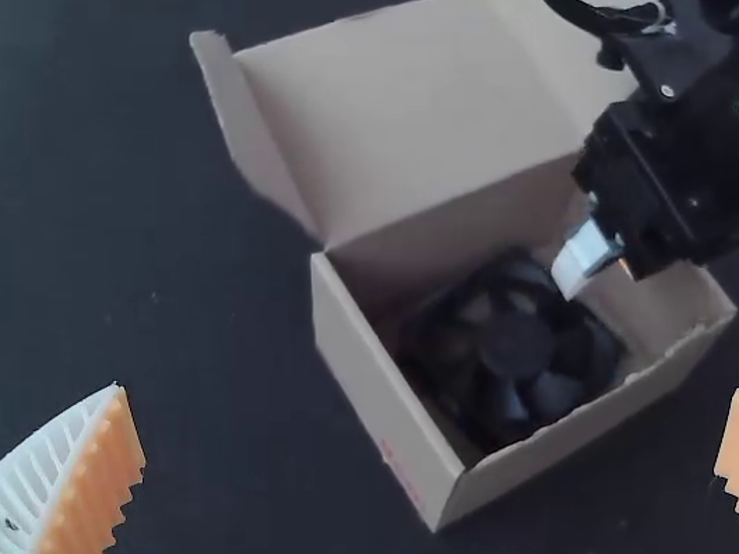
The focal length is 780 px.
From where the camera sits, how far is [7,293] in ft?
1.457

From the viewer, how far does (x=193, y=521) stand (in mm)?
372

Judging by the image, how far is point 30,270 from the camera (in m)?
0.455

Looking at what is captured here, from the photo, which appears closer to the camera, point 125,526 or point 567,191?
point 125,526

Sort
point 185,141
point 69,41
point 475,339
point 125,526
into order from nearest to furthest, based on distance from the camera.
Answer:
point 125,526 → point 475,339 → point 185,141 → point 69,41

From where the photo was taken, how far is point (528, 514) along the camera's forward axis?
1.259 ft

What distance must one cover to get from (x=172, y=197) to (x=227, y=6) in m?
0.221

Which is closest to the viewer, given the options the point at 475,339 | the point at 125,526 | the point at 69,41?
the point at 125,526

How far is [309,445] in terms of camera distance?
401 millimetres

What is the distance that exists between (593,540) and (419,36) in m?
0.296

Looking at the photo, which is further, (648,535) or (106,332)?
(106,332)

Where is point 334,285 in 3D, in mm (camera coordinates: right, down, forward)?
(-16, 4, 353)

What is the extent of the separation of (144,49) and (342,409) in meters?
0.355

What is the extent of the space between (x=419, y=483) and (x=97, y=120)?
36.3cm

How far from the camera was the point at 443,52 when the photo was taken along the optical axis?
421 millimetres

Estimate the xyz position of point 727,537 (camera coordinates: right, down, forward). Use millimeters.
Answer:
(199, 149, 374)

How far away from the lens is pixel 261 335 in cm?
43.9

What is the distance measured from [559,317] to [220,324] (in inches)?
7.65

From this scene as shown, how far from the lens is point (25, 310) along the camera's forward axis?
438 mm

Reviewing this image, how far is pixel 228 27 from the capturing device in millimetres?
602

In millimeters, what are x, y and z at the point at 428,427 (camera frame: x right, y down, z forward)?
(24, 63, 315)

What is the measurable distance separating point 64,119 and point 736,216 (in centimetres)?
47.6
